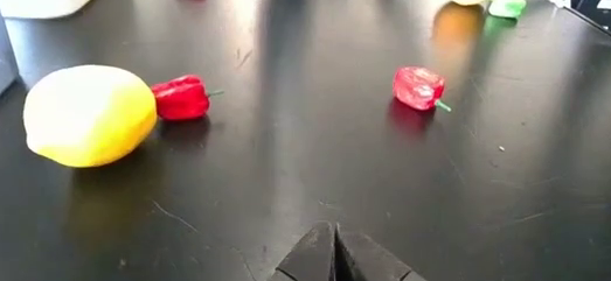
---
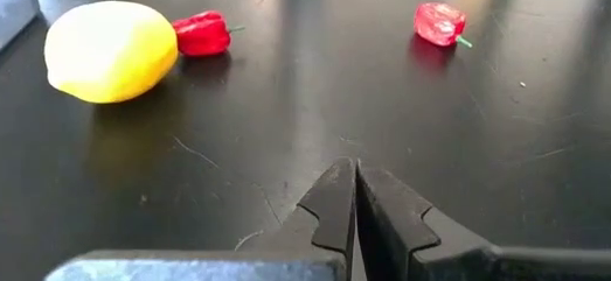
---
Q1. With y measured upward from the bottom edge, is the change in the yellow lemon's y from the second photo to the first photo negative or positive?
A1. negative

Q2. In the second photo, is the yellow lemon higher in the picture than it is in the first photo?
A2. yes

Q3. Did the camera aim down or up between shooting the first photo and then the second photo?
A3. down

